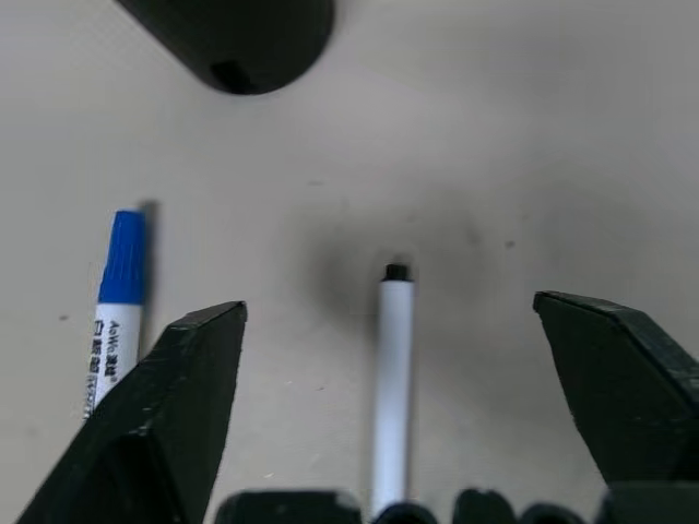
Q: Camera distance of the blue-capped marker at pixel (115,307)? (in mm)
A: 140 mm
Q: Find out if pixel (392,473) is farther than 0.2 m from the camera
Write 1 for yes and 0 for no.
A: 0
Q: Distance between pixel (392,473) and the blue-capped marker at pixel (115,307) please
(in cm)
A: 10.2 cm
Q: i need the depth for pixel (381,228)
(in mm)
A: 143 mm
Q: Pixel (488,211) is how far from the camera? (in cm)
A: 13.9 cm
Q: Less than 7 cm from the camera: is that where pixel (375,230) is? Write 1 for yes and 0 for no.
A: 0
